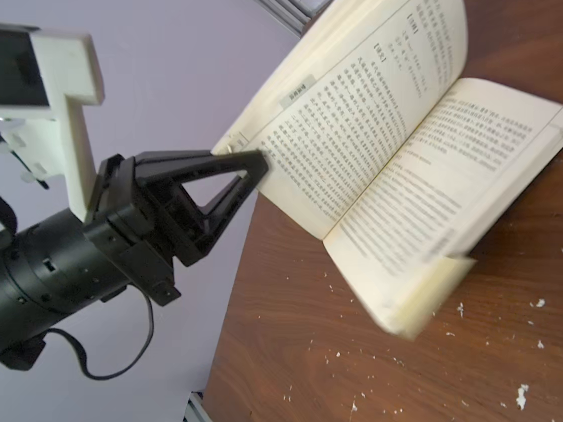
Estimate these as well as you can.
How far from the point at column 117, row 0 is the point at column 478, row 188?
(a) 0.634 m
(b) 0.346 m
a
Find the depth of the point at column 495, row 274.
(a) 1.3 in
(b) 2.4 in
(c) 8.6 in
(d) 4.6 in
c
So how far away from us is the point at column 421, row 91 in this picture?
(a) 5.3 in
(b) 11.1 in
b
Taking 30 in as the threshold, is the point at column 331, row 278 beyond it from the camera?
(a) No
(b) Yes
a
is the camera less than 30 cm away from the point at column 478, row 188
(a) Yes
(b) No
a
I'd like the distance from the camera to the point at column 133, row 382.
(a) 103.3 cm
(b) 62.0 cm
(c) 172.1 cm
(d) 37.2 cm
b
